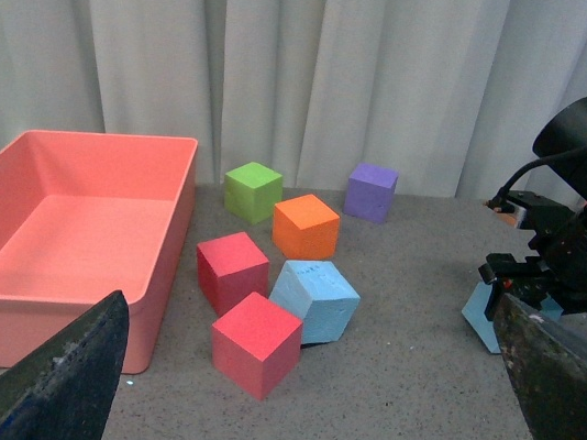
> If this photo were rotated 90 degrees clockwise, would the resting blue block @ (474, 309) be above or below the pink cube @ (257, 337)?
below
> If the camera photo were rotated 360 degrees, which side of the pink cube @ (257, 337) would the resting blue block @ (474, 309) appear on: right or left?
right
